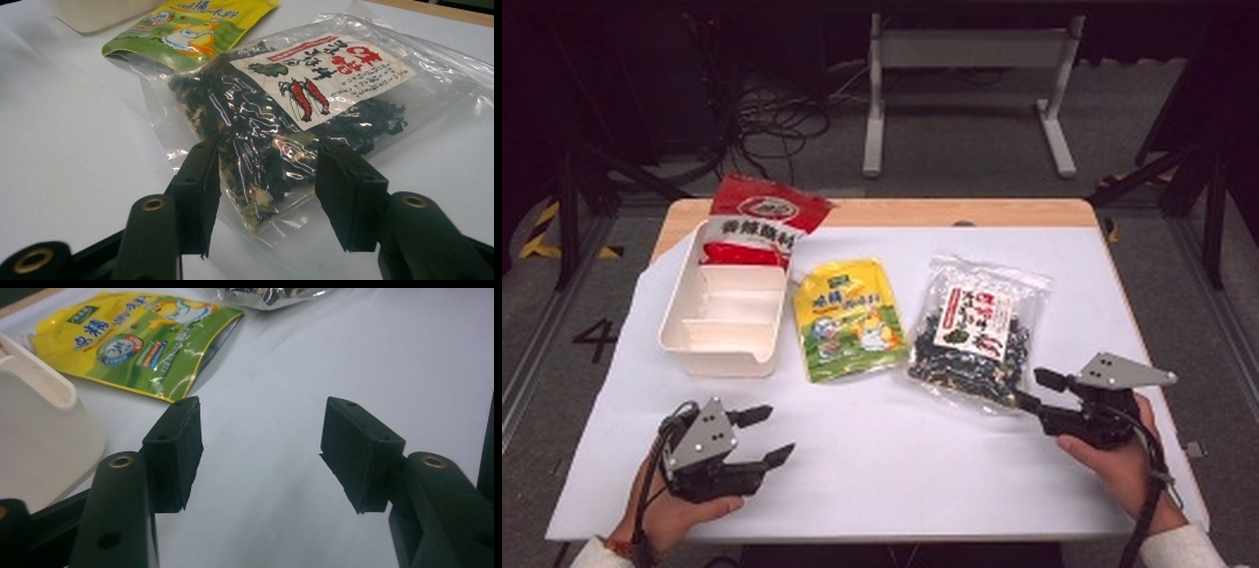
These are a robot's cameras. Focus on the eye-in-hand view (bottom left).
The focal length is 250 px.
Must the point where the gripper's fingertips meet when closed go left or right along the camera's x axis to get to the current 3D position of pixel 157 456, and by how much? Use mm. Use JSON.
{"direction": "left", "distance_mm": 32}

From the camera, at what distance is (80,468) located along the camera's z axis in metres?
0.156

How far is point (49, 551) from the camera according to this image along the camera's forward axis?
0.207 ft

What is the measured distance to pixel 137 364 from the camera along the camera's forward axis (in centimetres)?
21.1

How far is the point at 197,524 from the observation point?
143mm

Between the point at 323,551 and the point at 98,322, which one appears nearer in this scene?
the point at 323,551

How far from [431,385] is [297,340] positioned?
4.70 inches

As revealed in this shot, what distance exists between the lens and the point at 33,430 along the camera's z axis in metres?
0.123

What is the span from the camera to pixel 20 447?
0.401 feet

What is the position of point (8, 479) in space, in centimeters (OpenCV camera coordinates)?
(-11.8, 2.6, 12.4)

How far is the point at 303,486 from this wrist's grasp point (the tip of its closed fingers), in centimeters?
6.7

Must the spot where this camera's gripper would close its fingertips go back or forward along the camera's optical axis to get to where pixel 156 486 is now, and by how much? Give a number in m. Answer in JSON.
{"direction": "back", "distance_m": 0.028}

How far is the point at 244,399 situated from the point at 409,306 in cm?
21.9

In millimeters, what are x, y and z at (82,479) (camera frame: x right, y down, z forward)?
(-105, 33, 160)

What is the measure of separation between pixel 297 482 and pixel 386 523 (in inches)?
2.04

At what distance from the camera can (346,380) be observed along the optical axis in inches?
8.12

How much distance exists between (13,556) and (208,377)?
181mm

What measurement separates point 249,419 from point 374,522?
4.07 inches

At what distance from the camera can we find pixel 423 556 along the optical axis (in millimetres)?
57

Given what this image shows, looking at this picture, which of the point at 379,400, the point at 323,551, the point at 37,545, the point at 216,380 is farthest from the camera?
the point at 216,380

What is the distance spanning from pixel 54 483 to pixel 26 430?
0.039 m

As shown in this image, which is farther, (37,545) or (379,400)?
(379,400)

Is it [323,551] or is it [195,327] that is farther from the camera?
[195,327]

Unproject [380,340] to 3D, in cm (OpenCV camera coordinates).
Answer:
(12.5, -8.2, 23.6)

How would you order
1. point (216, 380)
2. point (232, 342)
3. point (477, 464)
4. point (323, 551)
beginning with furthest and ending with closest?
point (232, 342) > point (216, 380) > point (477, 464) > point (323, 551)

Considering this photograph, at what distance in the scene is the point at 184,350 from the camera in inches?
8.36

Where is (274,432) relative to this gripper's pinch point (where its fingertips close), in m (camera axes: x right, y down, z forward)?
(0.015, 0.007, 0.072)
